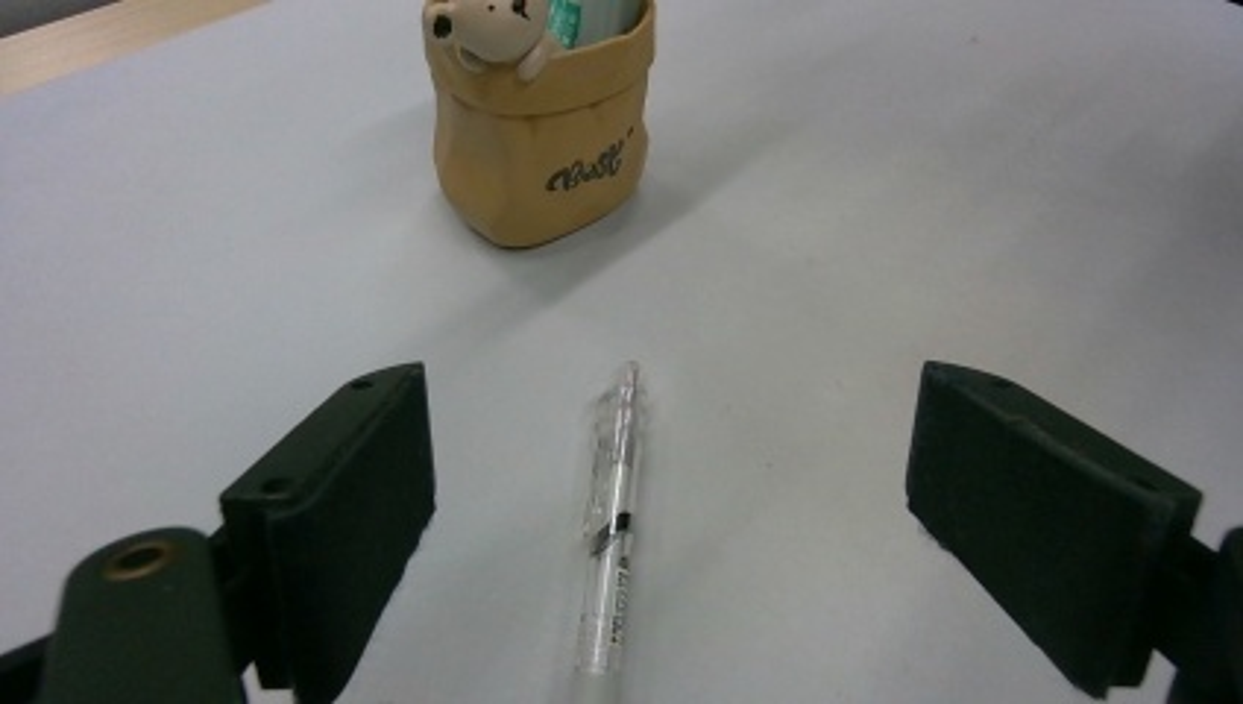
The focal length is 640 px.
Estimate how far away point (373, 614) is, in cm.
7.9
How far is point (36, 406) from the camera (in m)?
0.203
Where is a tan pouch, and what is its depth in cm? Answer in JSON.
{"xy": [540, 139], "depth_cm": 21.2}
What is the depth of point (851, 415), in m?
0.216
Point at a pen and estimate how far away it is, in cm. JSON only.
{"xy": [620, 420], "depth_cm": 20.6}
